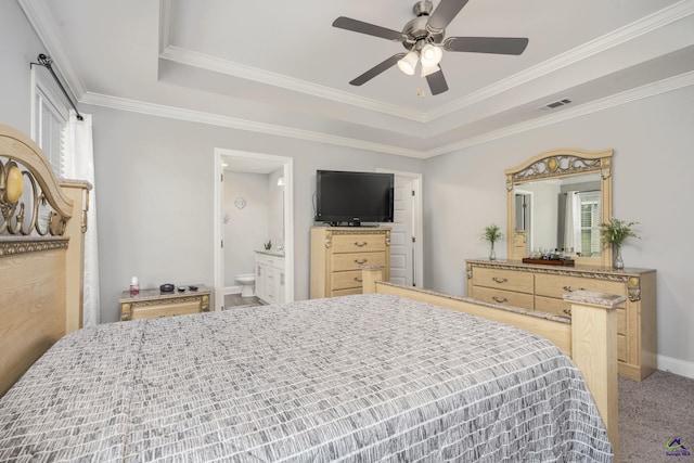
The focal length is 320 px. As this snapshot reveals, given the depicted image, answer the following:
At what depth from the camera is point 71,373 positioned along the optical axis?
99 cm

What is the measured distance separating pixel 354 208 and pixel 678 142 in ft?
10.2

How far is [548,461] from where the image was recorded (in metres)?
1.15

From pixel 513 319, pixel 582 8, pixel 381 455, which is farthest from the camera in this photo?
pixel 582 8

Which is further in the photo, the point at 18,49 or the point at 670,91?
the point at 670,91

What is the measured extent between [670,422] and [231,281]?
6.14 metres

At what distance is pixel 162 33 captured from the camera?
7.70ft

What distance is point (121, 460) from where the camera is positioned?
0.62 m

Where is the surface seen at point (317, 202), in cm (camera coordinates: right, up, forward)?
(-37, 37, 405)

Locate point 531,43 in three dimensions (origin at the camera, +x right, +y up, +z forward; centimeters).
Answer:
(152, 155, 267)

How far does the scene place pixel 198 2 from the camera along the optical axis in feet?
7.07

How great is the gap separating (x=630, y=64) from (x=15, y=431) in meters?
3.85

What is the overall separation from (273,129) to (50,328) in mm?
3056

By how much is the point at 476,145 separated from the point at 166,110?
12.4 feet

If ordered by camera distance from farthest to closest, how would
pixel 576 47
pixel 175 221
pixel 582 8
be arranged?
pixel 175 221, pixel 576 47, pixel 582 8

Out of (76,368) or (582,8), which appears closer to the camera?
(76,368)

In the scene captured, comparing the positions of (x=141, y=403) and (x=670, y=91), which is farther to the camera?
(x=670, y=91)

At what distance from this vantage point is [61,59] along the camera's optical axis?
2.31 metres

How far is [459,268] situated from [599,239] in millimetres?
1714

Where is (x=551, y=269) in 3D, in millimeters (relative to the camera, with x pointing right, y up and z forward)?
(1996, -371, 3160)

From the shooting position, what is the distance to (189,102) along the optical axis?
3217 mm

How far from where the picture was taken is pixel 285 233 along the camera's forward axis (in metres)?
4.11

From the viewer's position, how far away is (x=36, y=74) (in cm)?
195
